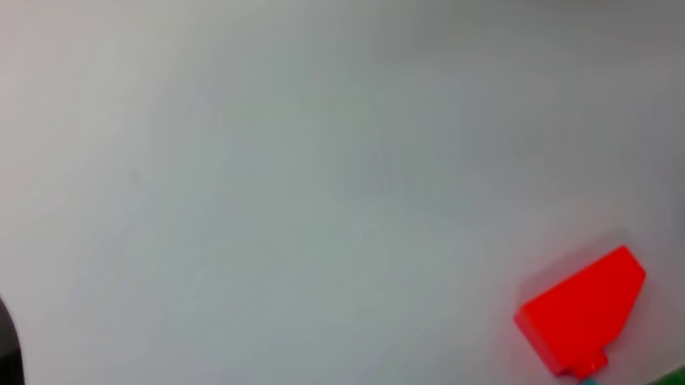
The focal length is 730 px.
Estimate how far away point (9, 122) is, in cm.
23.9
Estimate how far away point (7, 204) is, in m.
0.23
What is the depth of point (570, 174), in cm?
20.7
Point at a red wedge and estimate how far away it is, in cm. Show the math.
Pixel: (580, 308)
Endpoints: (536, 352), (641, 289)
Size in pixels = √((641 − 536)² + (352 − 289)²) = 122 px
Physical size ≈ 3.0 cm
Depth = focal length × physical size / size in pixels = 730 × 3.0 / 122 = 18.0 cm
